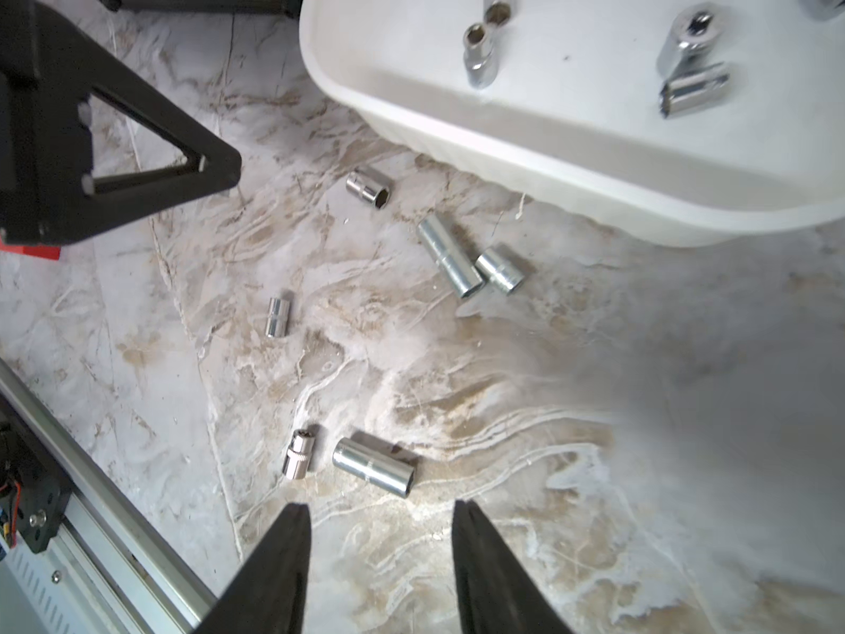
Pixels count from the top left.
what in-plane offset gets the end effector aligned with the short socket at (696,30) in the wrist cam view right by 13.9 centimetres / up by 12.4 centimetres
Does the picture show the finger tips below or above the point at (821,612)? above
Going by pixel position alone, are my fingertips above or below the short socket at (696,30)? below
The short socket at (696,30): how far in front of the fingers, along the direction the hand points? 13.5 centimetres
